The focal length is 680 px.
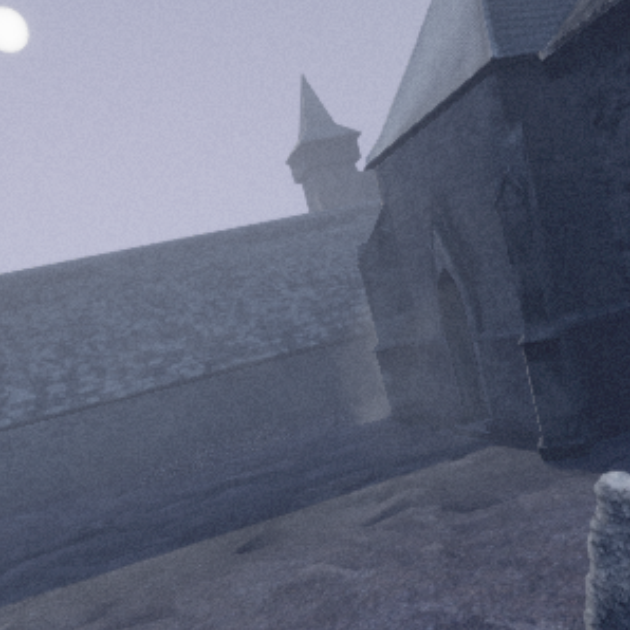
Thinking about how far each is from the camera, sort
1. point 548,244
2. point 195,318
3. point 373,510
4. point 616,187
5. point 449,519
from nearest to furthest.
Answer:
point 449,519, point 616,187, point 373,510, point 548,244, point 195,318

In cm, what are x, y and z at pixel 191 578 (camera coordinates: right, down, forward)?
(-207, 447, 1107)

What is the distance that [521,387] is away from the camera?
1416cm

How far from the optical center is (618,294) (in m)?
13.9

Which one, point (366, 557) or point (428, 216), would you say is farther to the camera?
point (428, 216)

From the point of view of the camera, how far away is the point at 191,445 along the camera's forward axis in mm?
25698

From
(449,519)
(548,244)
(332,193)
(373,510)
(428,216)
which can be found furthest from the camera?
(332,193)

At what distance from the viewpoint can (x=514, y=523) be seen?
9729 mm

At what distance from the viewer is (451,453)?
15225mm

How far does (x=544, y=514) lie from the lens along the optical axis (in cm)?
976

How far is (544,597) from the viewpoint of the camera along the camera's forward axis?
23.6ft

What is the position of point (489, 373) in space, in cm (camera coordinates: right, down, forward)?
(405, 140, 1536)

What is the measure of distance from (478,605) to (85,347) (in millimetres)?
22562

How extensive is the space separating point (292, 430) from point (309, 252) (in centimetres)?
1047

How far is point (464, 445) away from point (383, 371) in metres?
4.77

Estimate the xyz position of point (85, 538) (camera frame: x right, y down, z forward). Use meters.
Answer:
(-5.53, 5.46, 16.16)

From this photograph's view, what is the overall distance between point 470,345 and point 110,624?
35.7ft

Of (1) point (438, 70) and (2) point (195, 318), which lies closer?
(1) point (438, 70)

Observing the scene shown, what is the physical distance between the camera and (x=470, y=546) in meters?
9.26

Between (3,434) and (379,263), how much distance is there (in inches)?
582

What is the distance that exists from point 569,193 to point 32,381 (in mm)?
20320

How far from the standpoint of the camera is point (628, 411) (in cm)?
1334

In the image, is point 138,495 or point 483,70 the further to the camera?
point 138,495
